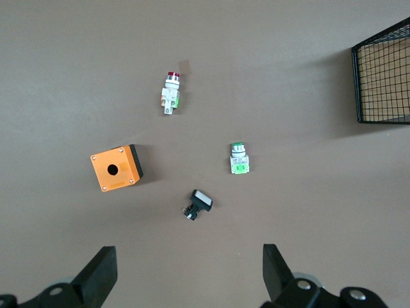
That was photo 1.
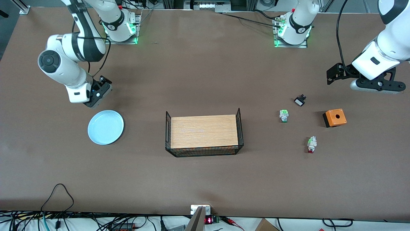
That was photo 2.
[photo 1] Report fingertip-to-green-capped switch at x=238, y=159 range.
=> Around 36.7 cm to the green-capped switch at x=238, y=159.
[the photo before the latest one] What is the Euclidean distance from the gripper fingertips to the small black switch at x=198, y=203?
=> Estimated at 36.0 cm.
